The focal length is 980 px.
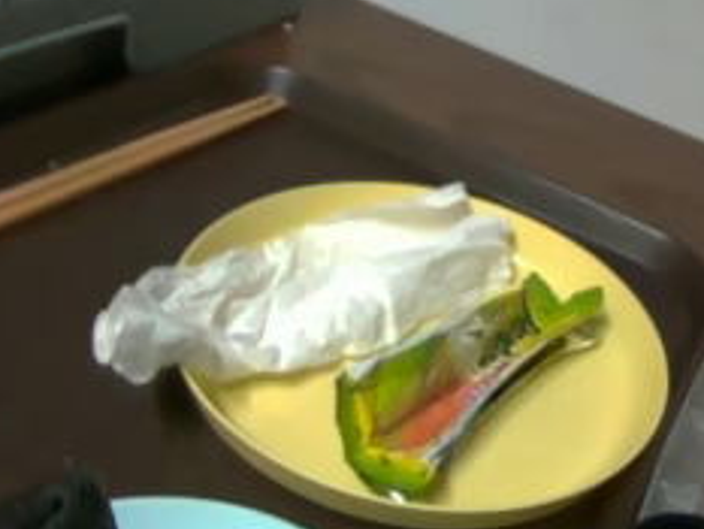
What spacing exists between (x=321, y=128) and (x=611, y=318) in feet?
0.65

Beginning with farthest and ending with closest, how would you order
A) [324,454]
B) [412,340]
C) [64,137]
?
[64,137] → [412,340] → [324,454]

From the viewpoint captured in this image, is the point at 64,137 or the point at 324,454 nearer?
the point at 324,454

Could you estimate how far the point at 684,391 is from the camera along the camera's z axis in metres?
0.37

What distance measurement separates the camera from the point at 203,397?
1.101 ft

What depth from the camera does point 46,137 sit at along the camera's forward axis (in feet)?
1.55

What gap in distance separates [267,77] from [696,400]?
0.954ft

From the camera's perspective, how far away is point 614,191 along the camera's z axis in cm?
51.6

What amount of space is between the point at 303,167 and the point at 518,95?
178 mm

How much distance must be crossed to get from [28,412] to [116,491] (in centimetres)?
4.3

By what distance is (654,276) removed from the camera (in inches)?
17.51

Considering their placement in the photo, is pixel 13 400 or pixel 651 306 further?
pixel 651 306

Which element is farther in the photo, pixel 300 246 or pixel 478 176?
pixel 478 176

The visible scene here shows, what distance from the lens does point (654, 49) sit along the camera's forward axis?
1.913ft

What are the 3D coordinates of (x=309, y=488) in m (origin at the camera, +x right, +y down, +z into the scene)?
(-0.011, 0.068, 0.318)

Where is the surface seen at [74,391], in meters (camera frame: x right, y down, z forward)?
(-0.086, 0.040, 0.351)

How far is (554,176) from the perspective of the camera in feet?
1.70

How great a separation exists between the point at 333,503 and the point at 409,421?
3.9 cm

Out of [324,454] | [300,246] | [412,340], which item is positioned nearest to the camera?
[324,454]

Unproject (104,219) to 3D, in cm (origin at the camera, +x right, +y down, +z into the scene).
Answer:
(-9.6, -1.9, 42.9)

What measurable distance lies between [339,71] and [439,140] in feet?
0.35

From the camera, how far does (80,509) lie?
99 mm

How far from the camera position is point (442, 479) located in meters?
0.33
